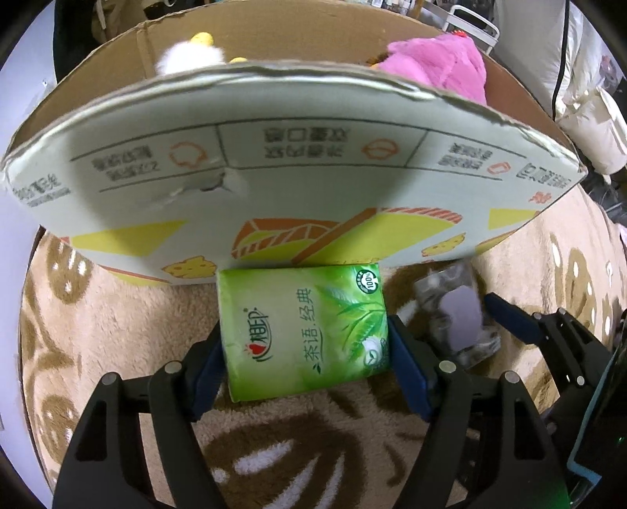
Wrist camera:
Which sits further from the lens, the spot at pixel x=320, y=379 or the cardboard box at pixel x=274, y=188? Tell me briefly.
The spot at pixel x=320, y=379, it's more distant.
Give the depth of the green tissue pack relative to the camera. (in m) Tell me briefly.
Estimated at 0.088m.
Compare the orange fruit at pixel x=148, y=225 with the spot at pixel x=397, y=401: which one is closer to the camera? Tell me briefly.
This photo doesn't show any orange fruit.
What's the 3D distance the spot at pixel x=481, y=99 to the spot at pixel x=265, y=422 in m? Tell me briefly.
About 0.212m, straight-line.
